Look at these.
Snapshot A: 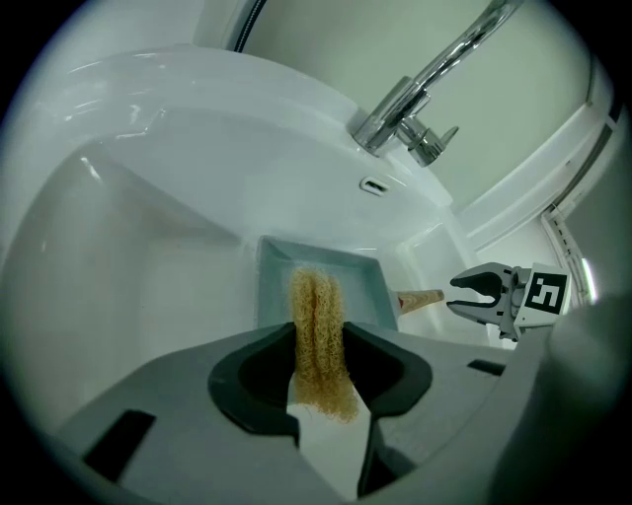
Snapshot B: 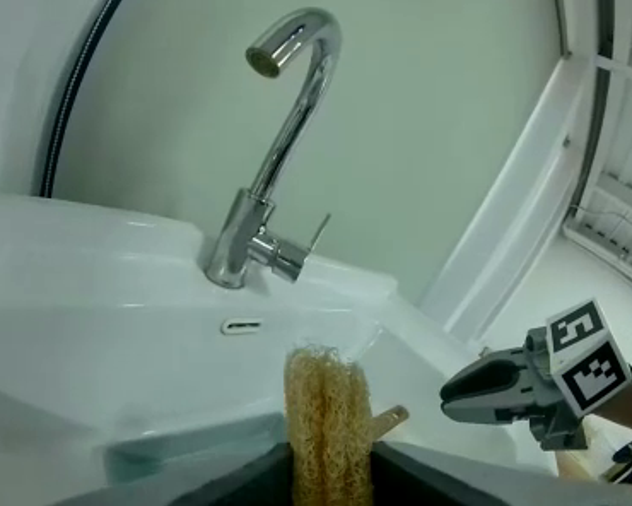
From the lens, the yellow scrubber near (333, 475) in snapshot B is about 2.7 in away.
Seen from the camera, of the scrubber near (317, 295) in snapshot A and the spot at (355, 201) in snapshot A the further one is the spot at (355, 201) in snapshot A.
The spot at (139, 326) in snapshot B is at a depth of 7.5 in.
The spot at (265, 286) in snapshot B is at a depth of 13.3 in.
